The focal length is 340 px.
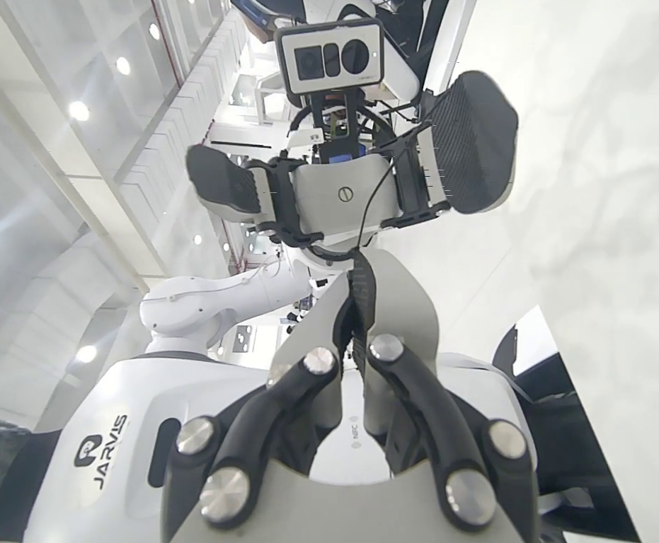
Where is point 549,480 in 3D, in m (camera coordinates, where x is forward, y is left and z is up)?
(0.612, -0.467, -0.441)

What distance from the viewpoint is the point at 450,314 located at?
217.6 centimetres

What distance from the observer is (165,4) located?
4884 millimetres

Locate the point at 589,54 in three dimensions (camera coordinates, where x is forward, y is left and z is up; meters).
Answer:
(0.223, -0.195, 0.161)

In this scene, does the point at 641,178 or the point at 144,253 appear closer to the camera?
the point at 641,178

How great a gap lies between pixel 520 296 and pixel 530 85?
1.342 meters

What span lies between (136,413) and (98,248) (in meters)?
4.894

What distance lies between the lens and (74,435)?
0.413 metres

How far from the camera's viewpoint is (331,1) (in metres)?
1.457

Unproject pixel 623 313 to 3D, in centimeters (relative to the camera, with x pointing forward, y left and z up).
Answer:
(18.4, -18.9, -2.7)

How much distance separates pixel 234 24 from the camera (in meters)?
6.006

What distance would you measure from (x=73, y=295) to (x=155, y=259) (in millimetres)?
993

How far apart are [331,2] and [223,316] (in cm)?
155.5

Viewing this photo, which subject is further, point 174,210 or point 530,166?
point 174,210

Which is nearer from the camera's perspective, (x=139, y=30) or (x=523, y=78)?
(x=523, y=78)

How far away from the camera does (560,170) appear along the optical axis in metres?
0.247

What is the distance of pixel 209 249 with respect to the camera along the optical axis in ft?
20.446

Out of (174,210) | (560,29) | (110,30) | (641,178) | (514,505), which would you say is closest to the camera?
(514,505)

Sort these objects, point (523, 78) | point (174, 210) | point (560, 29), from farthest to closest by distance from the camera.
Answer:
point (174, 210)
point (523, 78)
point (560, 29)

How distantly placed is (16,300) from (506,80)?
16.382ft

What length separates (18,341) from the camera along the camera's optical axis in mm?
3612

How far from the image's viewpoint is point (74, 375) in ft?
14.029

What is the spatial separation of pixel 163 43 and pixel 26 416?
5.273 m
